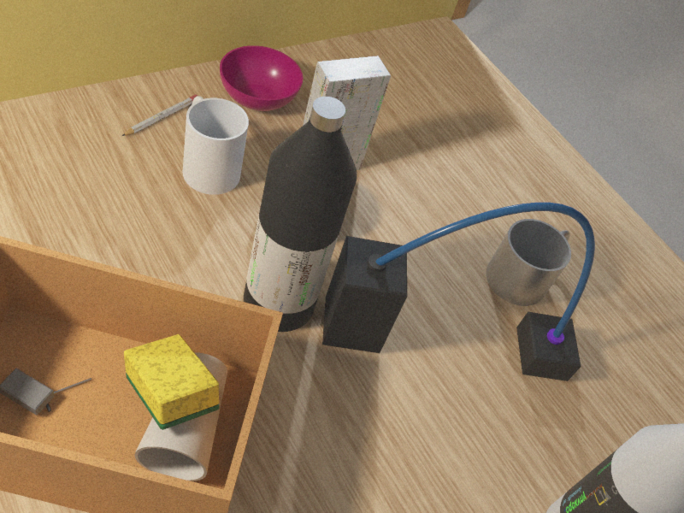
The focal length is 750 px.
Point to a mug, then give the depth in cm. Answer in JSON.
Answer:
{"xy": [213, 155], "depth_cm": 94.5}

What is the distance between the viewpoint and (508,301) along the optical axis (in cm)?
99.5

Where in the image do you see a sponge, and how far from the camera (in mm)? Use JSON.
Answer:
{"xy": [171, 381], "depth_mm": 706}

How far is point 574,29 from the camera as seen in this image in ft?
8.895

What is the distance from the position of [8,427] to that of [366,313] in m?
0.386

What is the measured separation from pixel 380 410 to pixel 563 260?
32.1 centimetres

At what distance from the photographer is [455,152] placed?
115.8 centimetres

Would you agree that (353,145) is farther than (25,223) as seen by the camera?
Yes

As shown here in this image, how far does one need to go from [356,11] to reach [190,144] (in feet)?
1.505

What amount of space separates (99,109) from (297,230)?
46.3 centimetres

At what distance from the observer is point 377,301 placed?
32.23 inches

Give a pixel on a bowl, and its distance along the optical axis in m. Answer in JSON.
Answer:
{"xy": [260, 77], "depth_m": 1.158}

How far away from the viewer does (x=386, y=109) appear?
1187mm

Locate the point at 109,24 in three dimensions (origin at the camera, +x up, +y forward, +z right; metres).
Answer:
(0.314, 1.021, -0.316)

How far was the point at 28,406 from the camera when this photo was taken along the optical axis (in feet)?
2.477

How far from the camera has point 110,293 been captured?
779mm

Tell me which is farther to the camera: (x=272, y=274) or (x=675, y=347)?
(x=675, y=347)

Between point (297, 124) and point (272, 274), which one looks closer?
point (272, 274)

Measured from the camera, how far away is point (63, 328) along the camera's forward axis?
0.832 metres

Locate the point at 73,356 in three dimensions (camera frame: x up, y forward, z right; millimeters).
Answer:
(-108, 815, -291)
